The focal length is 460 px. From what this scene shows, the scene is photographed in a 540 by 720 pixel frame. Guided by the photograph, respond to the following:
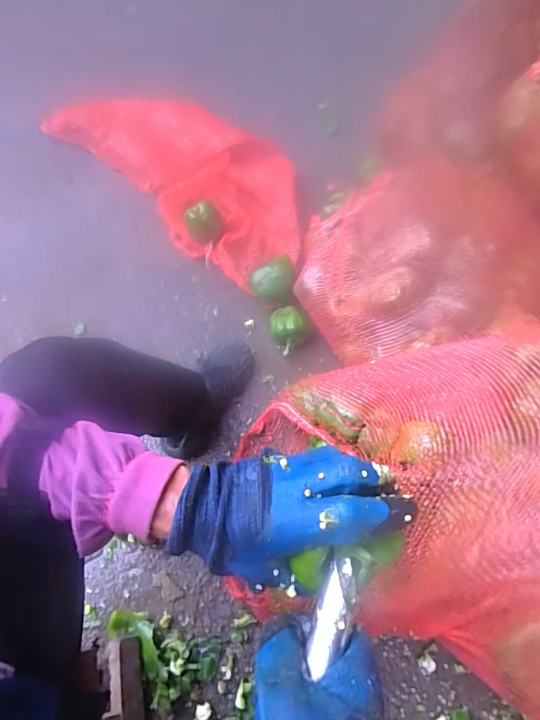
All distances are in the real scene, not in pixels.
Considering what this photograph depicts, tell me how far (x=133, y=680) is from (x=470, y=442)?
0.545 metres

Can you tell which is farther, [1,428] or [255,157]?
[255,157]

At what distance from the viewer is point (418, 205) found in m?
0.759

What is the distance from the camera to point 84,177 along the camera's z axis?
1.176m

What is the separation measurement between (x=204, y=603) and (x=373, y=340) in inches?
18.62

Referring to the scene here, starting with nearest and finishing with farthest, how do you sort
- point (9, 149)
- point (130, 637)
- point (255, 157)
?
point (130, 637) < point (255, 157) < point (9, 149)

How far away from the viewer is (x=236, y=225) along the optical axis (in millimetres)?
1030

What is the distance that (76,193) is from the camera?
3.848 feet

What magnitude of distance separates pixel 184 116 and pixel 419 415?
3.369 feet

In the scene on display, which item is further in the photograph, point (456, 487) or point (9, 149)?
point (9, 149)

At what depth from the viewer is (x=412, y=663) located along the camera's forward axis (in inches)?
26.14

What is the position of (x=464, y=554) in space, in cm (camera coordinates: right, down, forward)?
(20.0, 20.0, 48.4)

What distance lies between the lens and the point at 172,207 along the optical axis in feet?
3.583

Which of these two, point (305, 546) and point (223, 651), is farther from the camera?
point (223, 651)

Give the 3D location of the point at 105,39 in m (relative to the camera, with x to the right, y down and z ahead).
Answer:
(-0.421, -0.818, 1.173)

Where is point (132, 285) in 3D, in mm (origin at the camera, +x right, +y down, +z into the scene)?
(-304, -164, 1015)

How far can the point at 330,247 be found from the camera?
825 millimetres

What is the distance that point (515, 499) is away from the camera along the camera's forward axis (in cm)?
47.8

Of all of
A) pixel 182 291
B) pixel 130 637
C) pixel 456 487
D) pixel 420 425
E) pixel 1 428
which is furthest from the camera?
pixel 182 291

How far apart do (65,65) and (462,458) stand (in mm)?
1424

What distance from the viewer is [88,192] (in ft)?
3.816

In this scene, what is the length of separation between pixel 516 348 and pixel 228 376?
432 millimetres

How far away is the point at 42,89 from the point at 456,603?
5.273 ft
